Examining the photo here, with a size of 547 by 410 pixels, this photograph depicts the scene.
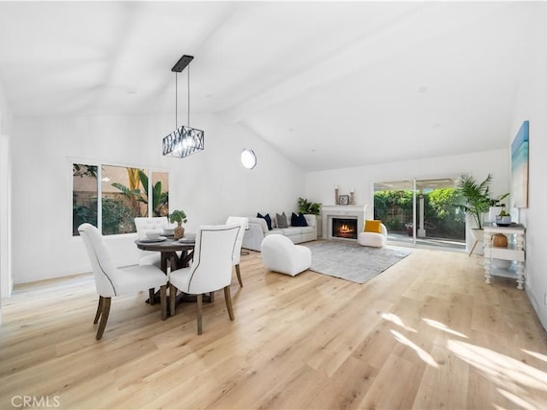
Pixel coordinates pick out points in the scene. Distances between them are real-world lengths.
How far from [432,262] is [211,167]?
529cm

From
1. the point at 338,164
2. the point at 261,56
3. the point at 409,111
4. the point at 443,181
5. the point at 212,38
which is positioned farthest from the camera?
the point at 338,164

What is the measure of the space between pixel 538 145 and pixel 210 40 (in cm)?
371

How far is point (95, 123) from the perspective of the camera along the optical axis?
4.24m

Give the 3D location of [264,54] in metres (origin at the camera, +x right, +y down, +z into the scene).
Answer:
(-0.11, -1.93, 3.07)

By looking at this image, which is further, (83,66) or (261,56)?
(261,56)

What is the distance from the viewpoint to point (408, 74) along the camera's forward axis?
3761mm

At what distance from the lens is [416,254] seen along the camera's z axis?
17.7 feet

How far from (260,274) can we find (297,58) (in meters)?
3.32

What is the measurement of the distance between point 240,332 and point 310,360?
0.72 m

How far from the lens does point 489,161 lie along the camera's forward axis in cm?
544

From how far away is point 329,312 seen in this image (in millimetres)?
2581

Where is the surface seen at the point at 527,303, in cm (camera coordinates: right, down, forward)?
(295, 115, 274)

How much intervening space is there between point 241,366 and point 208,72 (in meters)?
3.50

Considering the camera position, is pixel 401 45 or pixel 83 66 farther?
pixel 401 45

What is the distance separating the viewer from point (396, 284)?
3.44 m

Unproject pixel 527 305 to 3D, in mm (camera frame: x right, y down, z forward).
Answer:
(2897, 1152, 2686)

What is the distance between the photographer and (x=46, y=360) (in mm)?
1843

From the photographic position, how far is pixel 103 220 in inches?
173

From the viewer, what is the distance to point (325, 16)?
246 cm

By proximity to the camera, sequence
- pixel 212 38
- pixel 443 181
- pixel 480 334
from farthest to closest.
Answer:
pixel 443 181, pixel 212 38, pixel 480 334

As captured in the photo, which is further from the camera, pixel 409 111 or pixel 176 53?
pixel 409 111

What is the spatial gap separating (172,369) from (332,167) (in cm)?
725
